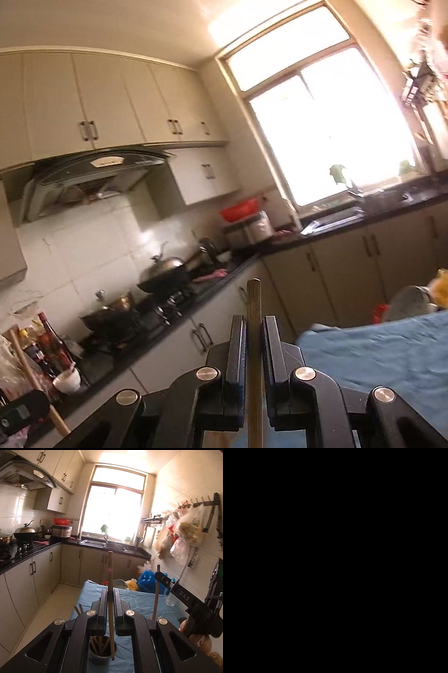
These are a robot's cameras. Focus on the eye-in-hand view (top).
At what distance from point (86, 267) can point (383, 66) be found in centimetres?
242.1

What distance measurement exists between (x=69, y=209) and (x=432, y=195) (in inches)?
82.55

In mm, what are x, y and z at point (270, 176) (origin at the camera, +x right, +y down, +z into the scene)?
(390, -410, 2149)

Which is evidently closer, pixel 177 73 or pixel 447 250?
pixel 447 250

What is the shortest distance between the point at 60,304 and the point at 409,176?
241.8 cm

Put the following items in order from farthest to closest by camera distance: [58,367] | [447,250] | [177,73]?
[177,73]
[447,250]
[58,367]

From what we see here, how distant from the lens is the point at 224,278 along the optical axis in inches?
56.04

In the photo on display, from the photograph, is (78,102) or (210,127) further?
(210,127)

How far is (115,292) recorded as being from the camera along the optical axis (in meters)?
1.44

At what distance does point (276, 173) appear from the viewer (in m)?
2.17

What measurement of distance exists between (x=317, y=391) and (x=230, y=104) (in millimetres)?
2393

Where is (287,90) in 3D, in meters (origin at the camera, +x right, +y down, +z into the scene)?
(0.509, -1.177, 1.972)

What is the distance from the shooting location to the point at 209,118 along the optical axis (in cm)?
212.3

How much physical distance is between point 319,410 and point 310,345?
1.928ft

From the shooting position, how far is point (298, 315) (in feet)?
5.60

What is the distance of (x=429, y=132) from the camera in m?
1.22

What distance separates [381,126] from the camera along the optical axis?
1.59 m

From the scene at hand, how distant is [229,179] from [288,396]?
218.3 centimetres

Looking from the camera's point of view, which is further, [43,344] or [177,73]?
[177,73]

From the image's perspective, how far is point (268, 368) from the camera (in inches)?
3.15

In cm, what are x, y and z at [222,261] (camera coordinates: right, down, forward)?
(-1.5, 27.2, 186.0)

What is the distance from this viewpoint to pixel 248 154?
86.85 inches

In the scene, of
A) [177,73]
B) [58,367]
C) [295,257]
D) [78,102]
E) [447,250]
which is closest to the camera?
[58,367]
